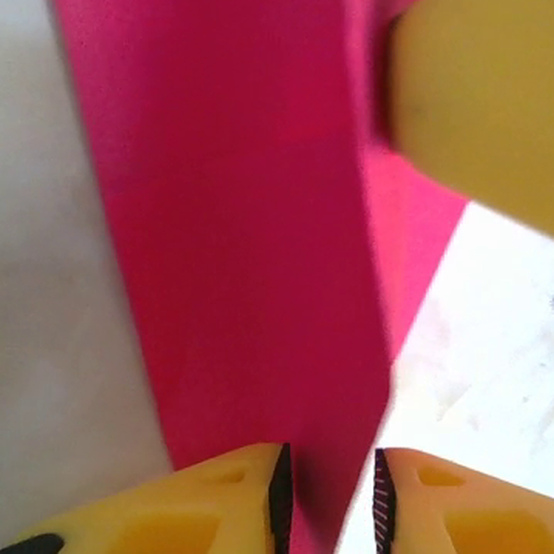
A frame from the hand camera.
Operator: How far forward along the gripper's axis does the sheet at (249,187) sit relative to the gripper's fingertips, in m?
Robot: Around 0.012 meters to go.
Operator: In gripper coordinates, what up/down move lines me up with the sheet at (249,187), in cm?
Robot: The gripper should go 4.3 centimeters up.
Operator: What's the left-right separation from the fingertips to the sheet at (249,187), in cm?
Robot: 1.2 centimeters to the left or so.
